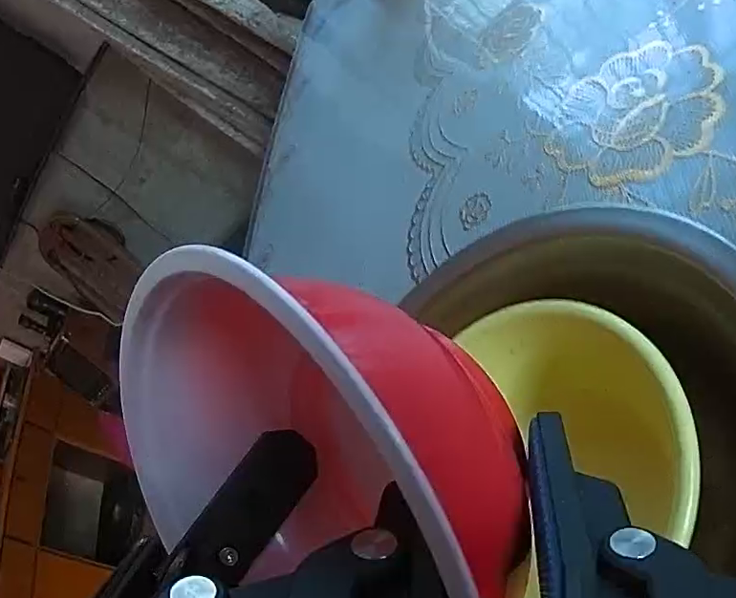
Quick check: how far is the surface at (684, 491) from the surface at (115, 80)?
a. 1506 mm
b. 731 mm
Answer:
a
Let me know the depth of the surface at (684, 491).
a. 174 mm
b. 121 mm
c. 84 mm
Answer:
b
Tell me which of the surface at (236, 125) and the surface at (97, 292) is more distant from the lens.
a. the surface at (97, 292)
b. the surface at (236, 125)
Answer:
a
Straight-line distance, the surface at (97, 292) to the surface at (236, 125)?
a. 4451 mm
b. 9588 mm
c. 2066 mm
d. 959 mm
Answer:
d
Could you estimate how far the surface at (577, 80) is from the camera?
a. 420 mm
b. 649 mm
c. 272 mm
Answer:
c
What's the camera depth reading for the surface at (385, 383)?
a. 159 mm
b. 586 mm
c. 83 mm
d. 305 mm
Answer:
c
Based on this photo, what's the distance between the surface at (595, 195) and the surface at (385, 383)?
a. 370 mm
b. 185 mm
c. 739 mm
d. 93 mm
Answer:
b
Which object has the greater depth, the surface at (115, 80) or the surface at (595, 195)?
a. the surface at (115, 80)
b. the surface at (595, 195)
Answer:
a
